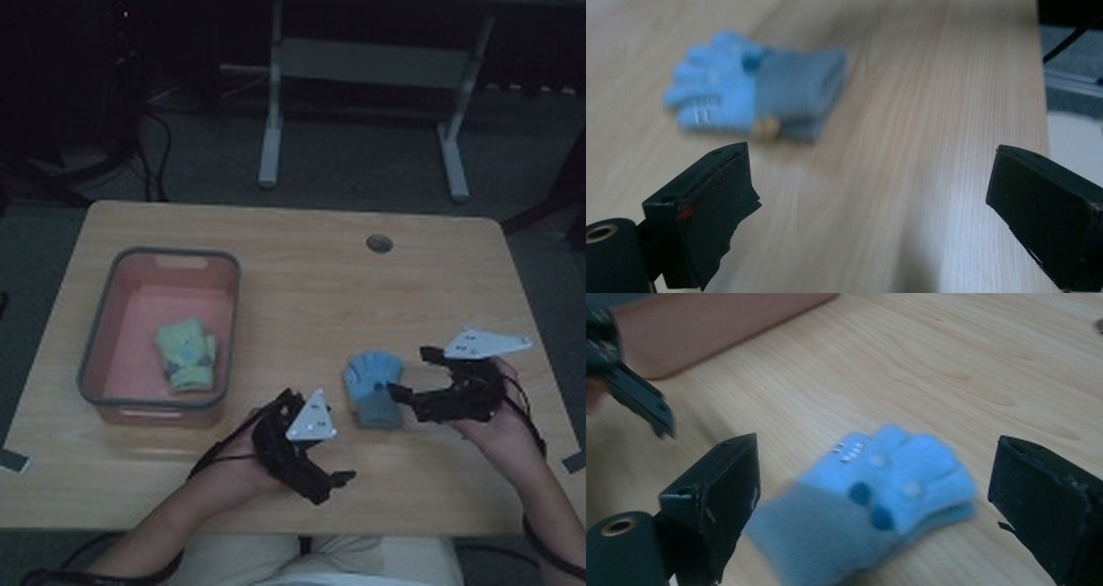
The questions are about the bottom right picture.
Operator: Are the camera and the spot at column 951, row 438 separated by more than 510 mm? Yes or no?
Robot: No
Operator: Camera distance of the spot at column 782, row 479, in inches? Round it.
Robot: Looks like 8 in.
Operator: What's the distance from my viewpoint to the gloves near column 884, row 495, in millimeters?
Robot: Its depth is about 181 mm.
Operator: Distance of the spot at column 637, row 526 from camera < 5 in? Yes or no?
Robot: Yes
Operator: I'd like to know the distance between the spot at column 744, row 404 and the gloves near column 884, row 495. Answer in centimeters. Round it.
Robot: I get 15 cm.
